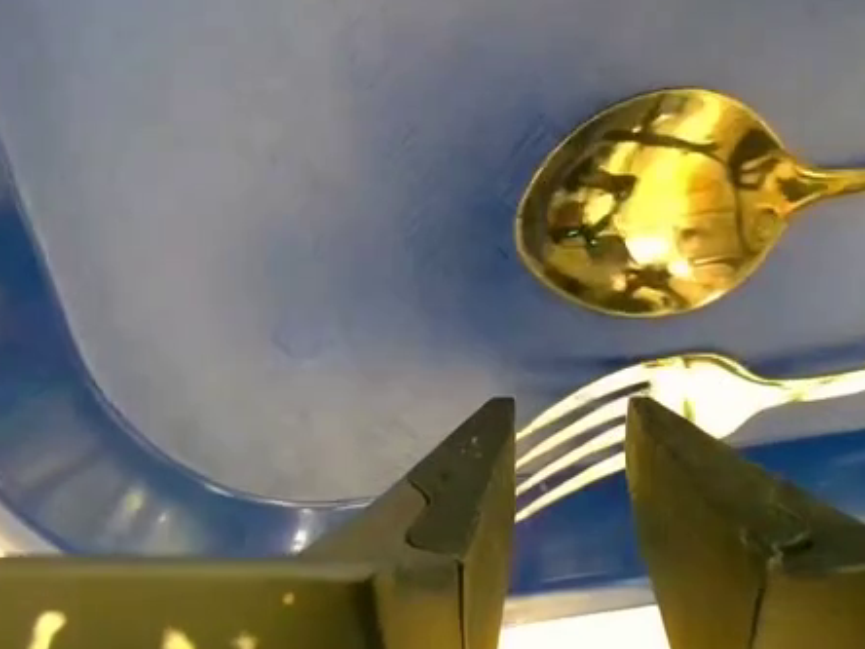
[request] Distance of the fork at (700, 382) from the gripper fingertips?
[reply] 3.2 cm
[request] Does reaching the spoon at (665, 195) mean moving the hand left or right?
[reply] right
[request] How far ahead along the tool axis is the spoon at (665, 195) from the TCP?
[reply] 1.6 cm
